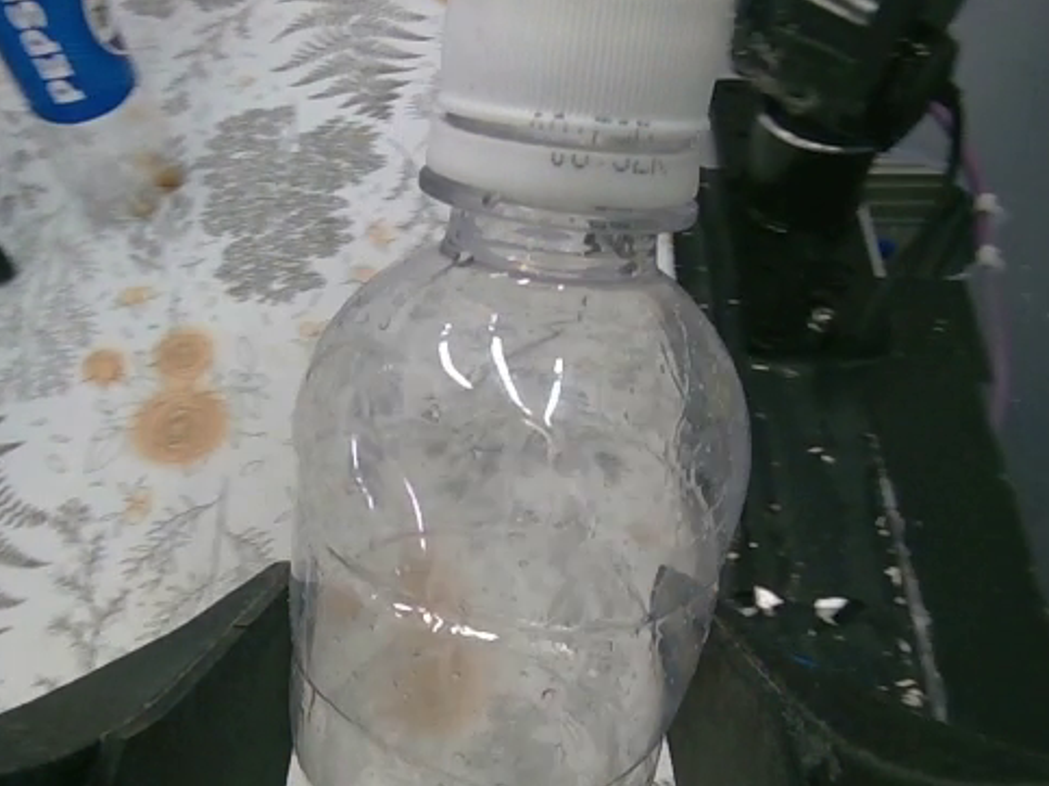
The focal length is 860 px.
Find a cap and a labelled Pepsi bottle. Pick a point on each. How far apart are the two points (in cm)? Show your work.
Cap: at (578, 66), depth ≈ 8.1 cm
Labelled Pepsi bottle: at (42, 9), depth ≈ 35.7 cm
Gap across the image ≈ 25.6 cm
Depth gap = 35.7 - 8.1 = 27.6 cm
Distance = √(gap across the image² + depth gap²) = √(25.6² + 27.6²) = 37.6 cm
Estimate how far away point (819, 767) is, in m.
0.076
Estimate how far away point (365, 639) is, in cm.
10.5
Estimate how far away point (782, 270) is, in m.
0.428
